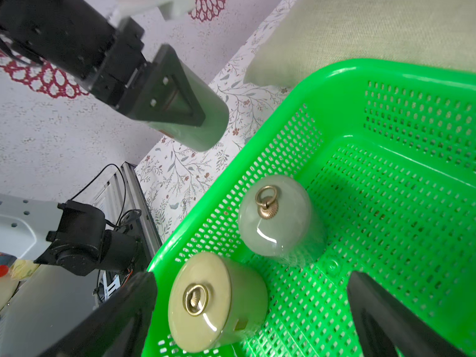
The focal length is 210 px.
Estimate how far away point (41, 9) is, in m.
0.14
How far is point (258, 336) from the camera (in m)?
0.25
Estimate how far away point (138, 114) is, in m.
0.17
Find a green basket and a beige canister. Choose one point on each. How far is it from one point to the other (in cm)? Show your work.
Green basket: pixel (414, 150), depth ≈ 24.4 cm
Beige canister: pixel (217, 298), depth ≈ 19.5 cm
Offset across the image ≈ 25.9 cm
Depth offset = 24.4 − 19.5 = 4.9 cm
Total distance = √(offset across the image² + depth offset²) = √(25.9² + 4.9²) = 26.4 cm
